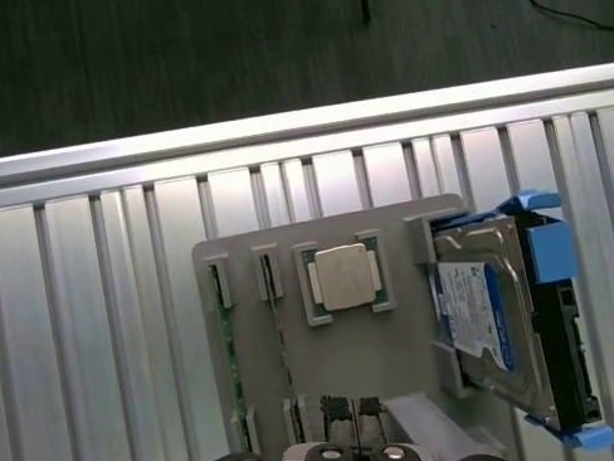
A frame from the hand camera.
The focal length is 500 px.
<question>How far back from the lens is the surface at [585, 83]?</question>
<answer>40 cm</answer>
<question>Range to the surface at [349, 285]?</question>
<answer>35 cm</answer>
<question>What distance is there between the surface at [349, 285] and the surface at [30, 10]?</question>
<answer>127 cm</answer>
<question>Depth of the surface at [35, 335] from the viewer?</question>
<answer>36 cm</answer>
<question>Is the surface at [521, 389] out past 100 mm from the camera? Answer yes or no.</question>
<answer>Yes</answer>
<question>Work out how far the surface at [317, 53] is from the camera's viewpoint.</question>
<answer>127 cm</answer>
